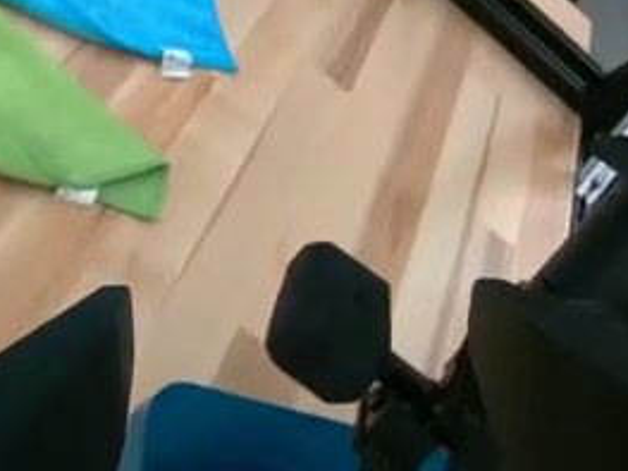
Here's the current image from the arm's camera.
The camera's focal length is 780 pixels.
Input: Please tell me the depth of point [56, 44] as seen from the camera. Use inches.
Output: Approx. 17.0 inches.
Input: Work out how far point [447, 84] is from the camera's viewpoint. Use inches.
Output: Approx. 26.6 inches.
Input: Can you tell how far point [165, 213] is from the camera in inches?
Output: Approx. 17.0 inches.
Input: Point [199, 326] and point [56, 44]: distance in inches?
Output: Approx. 7.2 inches.
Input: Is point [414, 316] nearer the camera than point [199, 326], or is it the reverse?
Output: Point [199, 326].
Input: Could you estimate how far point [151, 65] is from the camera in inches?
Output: Approx. 18.6 inches.
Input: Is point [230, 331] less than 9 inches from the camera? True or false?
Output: False.
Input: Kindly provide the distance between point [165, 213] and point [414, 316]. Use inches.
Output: Approx. 7.3 inches.
